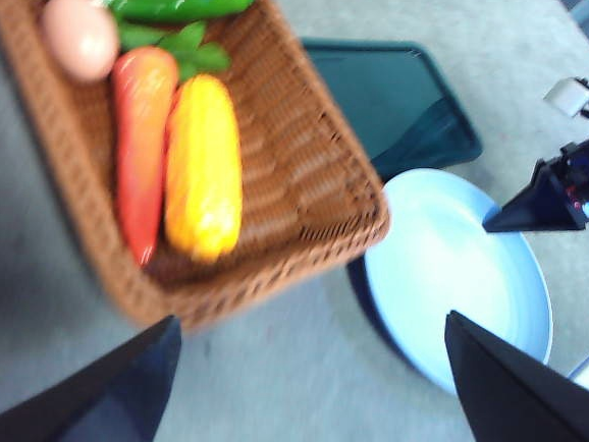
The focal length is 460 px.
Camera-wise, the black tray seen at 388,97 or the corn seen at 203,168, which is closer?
the corn
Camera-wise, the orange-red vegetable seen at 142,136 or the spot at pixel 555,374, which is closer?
the spot at pixel 555,374
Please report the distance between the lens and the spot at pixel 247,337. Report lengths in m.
0.310 m
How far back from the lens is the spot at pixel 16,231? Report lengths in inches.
10.9 in
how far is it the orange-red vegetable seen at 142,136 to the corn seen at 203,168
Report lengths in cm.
4.7 cm
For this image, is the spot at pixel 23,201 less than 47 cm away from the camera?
yes
